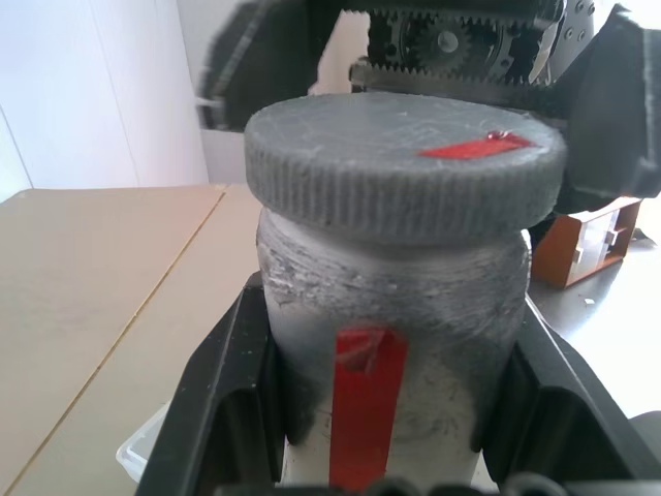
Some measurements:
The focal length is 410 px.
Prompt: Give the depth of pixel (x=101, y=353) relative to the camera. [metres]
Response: 0.366 meters

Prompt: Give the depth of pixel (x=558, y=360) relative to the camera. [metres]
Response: 0.063 meters

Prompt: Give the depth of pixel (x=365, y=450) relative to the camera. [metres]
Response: 0.064 meters

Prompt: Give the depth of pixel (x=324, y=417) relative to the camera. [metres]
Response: 0.066 meters

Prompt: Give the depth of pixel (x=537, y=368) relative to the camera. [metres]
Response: 0.061 meters

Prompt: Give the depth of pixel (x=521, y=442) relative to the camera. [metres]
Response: 0.064 meters

